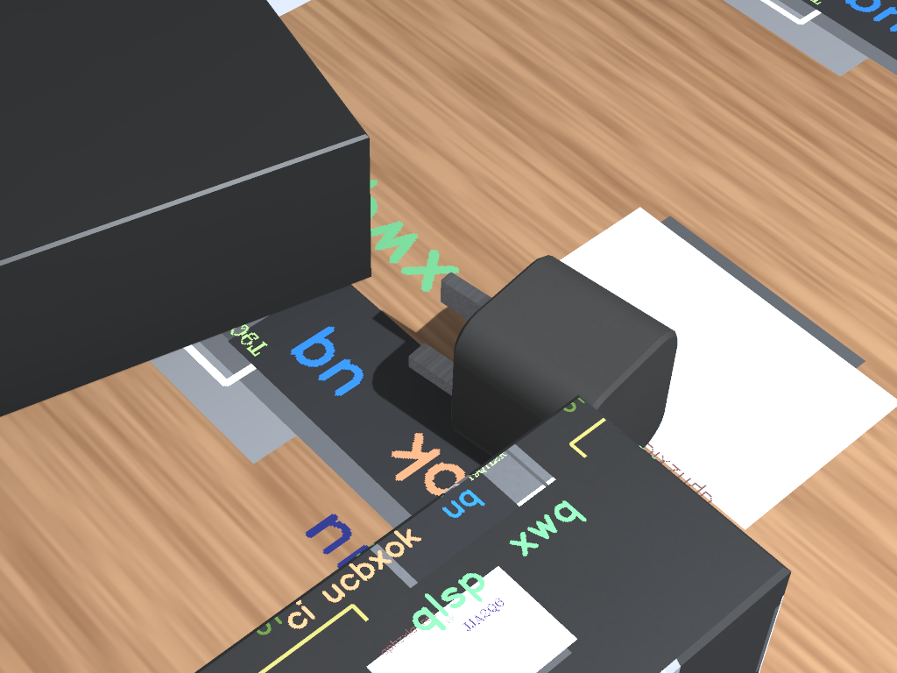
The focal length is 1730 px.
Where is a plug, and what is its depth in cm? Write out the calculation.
Location: (549, 356)
Endpoints: (489, 453), (594, 281)
Apparent span = √((594 - 489)² + (453 - 281)²) = 202 px
Real span ≈ 5.1 cm
Depth = focal length × real span / apparent span = 1730 × 5.1 / 202 = 43.7 cm
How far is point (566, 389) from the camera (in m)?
0.403
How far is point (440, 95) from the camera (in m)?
0.533
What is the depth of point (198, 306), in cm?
45.4
